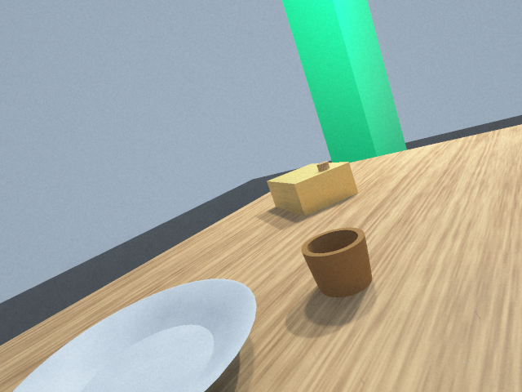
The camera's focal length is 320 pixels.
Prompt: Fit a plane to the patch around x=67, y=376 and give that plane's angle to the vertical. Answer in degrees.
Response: 59°

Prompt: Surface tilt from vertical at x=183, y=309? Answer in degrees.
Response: 61°

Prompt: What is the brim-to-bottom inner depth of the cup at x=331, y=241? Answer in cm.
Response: 3.1cm

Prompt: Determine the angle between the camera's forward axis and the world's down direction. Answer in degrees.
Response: 80°

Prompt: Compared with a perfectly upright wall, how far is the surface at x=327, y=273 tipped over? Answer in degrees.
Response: 7°

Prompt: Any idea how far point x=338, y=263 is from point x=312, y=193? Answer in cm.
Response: 24.8cm

